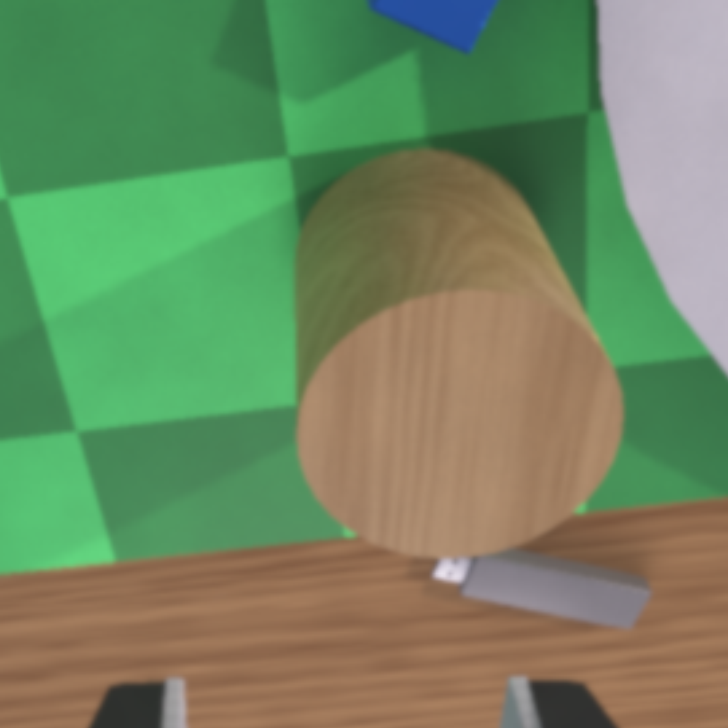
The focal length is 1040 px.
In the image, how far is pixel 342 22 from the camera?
178 millimetres

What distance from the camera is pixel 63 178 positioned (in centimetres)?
18.7

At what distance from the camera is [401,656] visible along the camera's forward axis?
0.254 metres

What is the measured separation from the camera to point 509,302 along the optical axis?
0.466 feet

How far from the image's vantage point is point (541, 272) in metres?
0.154

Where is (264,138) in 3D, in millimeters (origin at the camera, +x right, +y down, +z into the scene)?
(-18, -40, 187)

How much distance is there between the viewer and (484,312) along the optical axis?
14.3cm

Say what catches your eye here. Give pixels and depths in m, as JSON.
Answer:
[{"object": "cylinder", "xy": [444, 364], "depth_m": 0.146}, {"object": "plug", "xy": [549, 586], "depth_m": 0.237}]

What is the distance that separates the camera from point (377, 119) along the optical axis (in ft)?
0.612

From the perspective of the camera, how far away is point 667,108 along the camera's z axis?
0.174 meters
